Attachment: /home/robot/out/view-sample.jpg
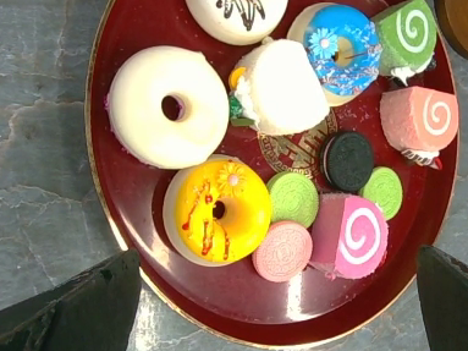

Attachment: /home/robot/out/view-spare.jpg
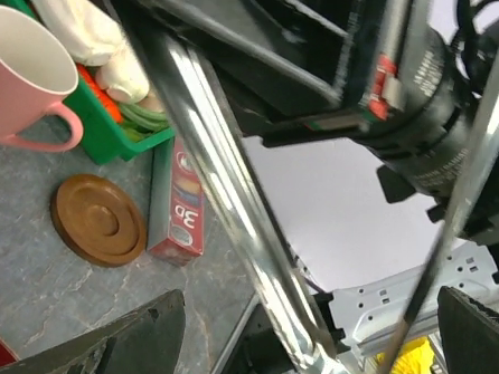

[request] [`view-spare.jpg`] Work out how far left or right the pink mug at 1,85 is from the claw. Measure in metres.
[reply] Left: 0.248 meters.
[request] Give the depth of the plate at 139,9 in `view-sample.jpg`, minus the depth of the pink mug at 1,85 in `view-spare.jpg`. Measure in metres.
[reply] -0.065 meters.
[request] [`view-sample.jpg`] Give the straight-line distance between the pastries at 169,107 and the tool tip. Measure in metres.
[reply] About 0.169 meters.
